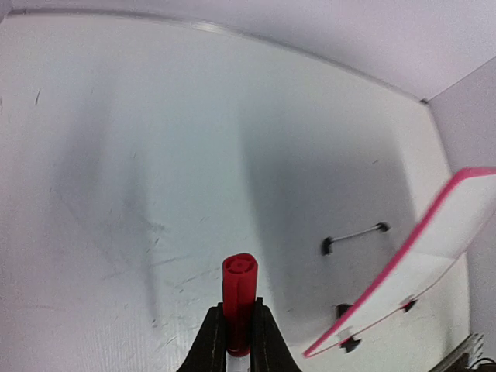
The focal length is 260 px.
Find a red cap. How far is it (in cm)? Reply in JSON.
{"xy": [239, 279], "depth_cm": 7.9}
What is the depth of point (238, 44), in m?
0.441
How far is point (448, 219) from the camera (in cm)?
15.6
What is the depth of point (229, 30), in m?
0.453
